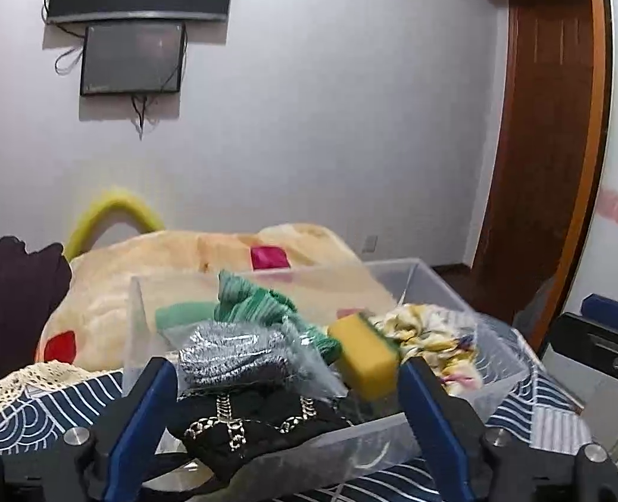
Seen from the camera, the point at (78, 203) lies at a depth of 129 centimetres.
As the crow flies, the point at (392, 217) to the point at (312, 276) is 178 centimetres.
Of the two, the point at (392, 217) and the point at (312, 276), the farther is the point at (392, 217).
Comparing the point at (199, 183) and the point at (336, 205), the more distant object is the point at (336, 205).
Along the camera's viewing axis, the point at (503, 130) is 199 centimetres out.
